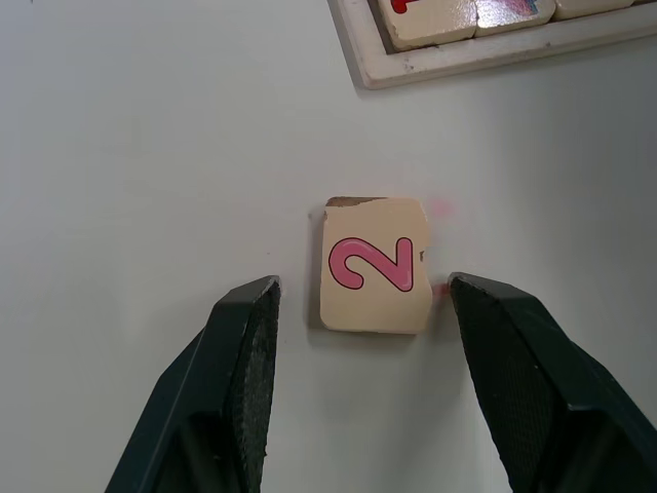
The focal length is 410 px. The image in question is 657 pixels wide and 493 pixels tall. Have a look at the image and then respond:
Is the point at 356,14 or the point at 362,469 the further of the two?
the point at 356,14

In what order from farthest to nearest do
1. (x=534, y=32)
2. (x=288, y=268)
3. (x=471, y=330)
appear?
(x=534, y=32)
(x=288, y=268)
(x=471, y=330)

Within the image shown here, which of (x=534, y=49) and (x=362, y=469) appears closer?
(x=362, y=469)

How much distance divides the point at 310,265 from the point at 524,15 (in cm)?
10.2

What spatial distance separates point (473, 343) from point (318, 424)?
0.040 meters

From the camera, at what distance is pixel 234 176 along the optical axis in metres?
0.113

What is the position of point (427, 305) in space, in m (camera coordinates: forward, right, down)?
(0.101, 0.025, 0.015)

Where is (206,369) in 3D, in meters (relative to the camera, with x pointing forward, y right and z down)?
(0.062, -0.019, 0.019)

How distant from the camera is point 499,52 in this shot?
4.87 inches

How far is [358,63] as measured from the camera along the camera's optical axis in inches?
4.88

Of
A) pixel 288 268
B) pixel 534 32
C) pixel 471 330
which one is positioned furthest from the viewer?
pixel 534 32

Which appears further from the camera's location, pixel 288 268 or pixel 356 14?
pixel 356 14

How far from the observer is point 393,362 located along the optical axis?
0.099 metres

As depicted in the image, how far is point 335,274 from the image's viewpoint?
0.103 metres

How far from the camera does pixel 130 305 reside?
102 mm

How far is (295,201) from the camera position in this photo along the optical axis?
0.365 feet

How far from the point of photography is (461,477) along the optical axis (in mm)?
91

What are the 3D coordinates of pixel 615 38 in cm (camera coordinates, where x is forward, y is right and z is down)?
(12.7, 9.1, -6.5)

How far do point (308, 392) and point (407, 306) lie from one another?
32 millimetres

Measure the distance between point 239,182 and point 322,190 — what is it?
2.3 cm

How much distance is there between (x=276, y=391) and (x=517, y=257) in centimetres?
7.1

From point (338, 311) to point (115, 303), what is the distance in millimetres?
57

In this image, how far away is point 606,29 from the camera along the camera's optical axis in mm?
127
